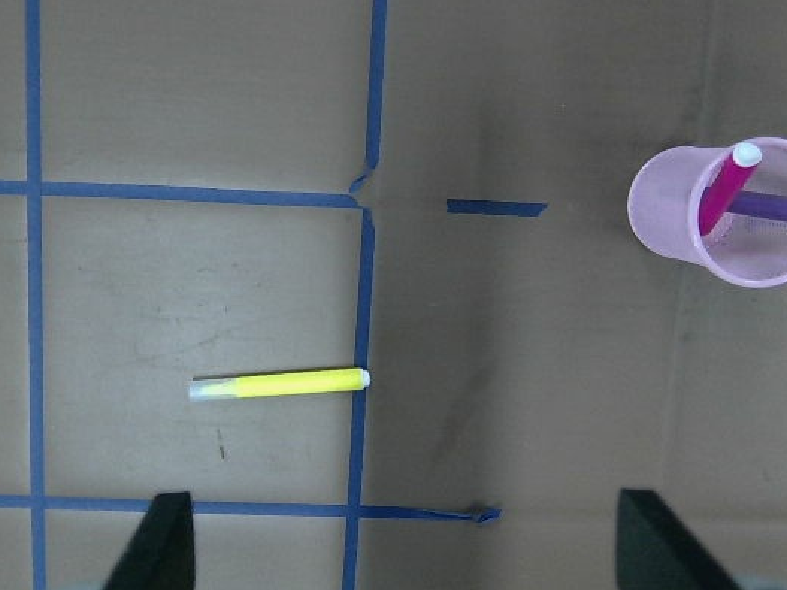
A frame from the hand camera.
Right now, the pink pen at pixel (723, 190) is 34.2 centimeters from the gripper tips.
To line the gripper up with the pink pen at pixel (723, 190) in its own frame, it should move 20.9 centimeters right and 6.6 centimeters up.
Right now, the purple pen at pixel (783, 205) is 37.1 centimeters from the gripper tips.
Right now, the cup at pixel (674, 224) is 34.6 centimeters from the gripper tips.
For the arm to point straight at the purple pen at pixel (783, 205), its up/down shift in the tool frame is 5.6 centimeters up.
